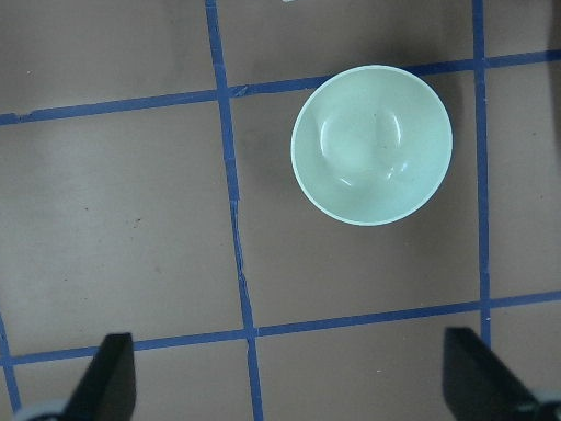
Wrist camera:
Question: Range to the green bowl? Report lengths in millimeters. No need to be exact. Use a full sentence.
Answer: In camera coordinates, the green bowl has a depth of 477 mm.

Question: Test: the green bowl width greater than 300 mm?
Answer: No

